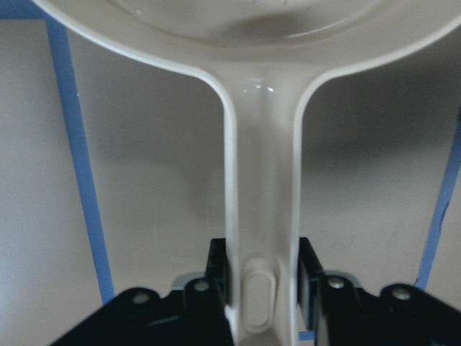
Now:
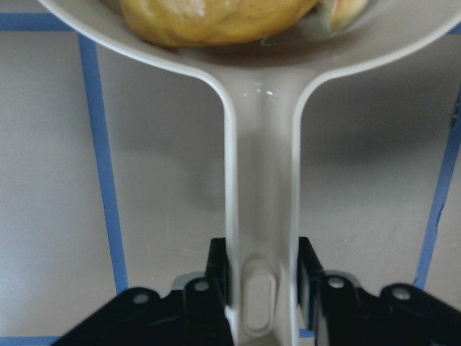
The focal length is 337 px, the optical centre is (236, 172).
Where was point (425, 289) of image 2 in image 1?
[426, 289]
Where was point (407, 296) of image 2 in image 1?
on the gripper
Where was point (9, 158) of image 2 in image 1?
out of view
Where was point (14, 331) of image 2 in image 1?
out of view
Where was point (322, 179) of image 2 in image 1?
[321, 179]
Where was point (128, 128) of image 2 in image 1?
[108, 128]
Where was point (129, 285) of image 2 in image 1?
[115, 293]
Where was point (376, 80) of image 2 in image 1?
[380, 72]
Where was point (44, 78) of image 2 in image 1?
[10, 74]
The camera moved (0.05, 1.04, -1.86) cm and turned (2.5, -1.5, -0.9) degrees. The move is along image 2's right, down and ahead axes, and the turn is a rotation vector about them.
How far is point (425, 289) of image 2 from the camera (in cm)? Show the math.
Match in image 1: (426, 289)
Lens distortion: small
Without the rotation = (426, 289) rotated by (-2.5, 1.5, 0.9) degrees = (439, 311)
Disparity in y = 311 - 289 = 22 px
Pixels from centre = 311 - 172 = 139 px
Depth = (focal length × move down - pixels from centre × move ahead) / disparity = (337 × 1.04 - 139 × (-1.86)) / 22 = (350.48 - (-258.54)) / 22 = 609.02 / 22 = 27.7 cm
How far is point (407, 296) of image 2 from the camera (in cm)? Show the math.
Match in image 1: it moves with the camera, so can't triangulate
Depth by eye ≈ 10.1 cm
